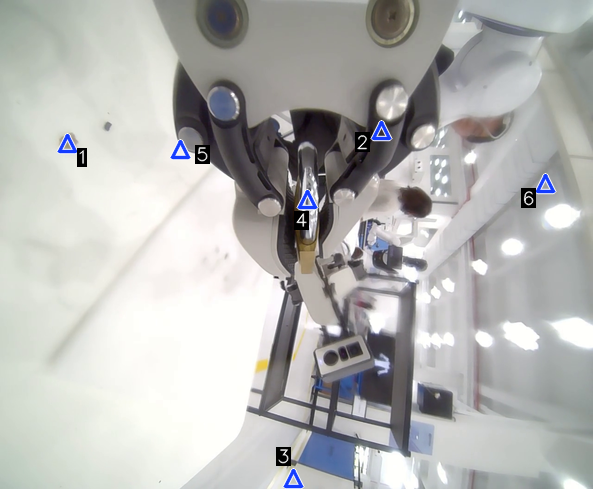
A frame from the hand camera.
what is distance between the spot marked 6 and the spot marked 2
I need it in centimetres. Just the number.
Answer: 461.4
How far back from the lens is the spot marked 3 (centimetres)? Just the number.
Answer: 287.3
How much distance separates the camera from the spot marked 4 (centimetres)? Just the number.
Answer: 9.7
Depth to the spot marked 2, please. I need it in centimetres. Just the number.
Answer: 6.5
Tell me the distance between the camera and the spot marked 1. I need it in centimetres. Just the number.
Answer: 14.1
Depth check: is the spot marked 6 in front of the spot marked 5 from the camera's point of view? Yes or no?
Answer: no
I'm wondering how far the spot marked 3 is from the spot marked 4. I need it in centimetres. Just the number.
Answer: 416.0
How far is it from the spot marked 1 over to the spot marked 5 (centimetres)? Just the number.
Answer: 10.9
